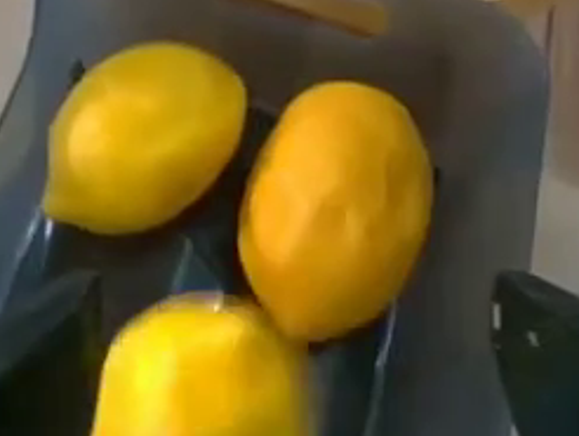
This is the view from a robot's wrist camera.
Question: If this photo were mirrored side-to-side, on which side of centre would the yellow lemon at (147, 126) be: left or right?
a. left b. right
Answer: b

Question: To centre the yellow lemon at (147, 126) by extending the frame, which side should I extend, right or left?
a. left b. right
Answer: a

